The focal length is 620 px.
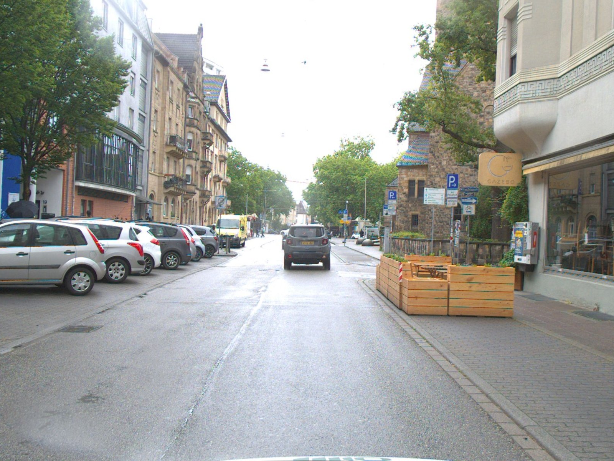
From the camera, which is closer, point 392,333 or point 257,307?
point 392,333

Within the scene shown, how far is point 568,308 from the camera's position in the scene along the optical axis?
42.6ft

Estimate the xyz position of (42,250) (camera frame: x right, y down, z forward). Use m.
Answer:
(-5.38, 0.38, 12.60)

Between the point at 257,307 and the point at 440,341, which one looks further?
the point at 257,307

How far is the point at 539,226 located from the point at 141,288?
9.94 m

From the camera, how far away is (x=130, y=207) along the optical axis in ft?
162

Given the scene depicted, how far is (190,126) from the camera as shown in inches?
2772

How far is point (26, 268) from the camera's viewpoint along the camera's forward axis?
12.4 meters

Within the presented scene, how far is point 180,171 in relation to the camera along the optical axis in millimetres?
68749

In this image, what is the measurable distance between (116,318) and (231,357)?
3.83 meters

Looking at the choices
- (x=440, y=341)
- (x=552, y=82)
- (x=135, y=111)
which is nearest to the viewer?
(x=440, y=341)

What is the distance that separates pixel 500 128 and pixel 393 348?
10780mm

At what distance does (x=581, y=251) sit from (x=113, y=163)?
110 ft

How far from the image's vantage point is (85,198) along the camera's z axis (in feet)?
128

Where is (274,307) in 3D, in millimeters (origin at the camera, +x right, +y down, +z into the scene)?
(-643, 1477, 12500)

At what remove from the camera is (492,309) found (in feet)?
37.6

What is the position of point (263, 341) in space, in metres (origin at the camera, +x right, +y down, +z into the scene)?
(-0.61, 1.49, 8.74)

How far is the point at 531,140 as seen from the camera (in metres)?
16.1

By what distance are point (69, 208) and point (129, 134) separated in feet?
29.8

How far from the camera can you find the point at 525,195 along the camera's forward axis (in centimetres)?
1677

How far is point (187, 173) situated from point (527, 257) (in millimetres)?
58559

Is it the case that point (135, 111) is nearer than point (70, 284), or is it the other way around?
point (70, 284)

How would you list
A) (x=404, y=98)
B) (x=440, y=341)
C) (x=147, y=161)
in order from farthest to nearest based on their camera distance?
(x=147, y=161) > (x=404, y=98) > (x=440, y=341)
